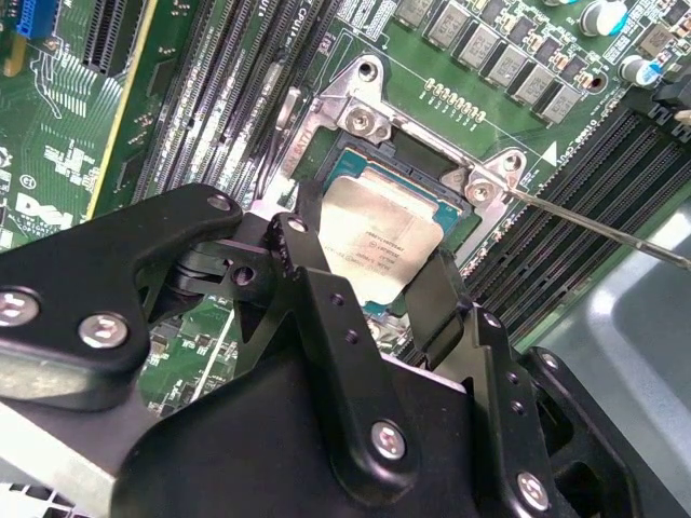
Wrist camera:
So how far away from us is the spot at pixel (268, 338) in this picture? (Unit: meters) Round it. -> 0.09 m.
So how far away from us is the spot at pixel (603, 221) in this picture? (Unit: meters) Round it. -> 0.15 m.
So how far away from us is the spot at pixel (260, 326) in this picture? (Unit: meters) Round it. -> 0.10 m.
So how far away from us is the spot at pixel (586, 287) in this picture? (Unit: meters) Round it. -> 0.17 m.
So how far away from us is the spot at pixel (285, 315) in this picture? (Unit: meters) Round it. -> 0.09 m.
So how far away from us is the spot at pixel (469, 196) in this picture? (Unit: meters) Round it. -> 0.14 m.
